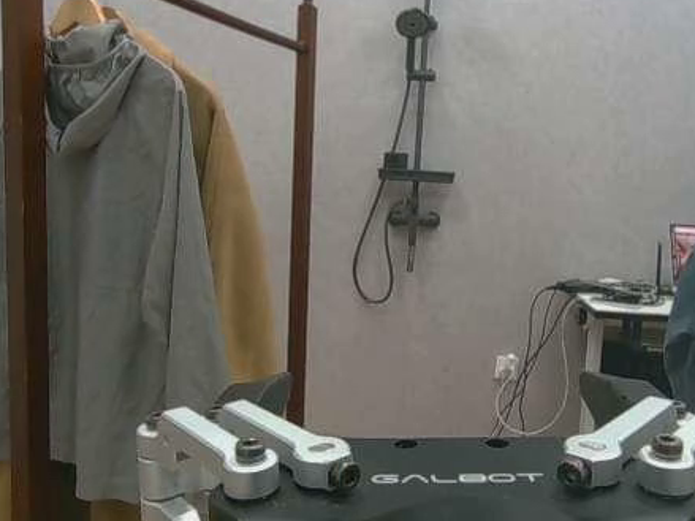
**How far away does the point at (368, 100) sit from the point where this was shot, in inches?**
About 89.9in from the camera.

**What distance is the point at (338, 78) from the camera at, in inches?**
90.1in, roughly.

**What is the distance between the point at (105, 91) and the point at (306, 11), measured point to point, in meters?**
Roughly 0.703m.

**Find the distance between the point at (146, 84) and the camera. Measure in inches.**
It's roughly 35.8in from the lens.

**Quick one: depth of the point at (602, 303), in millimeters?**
That's 1847mm.

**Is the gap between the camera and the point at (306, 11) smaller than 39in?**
No.

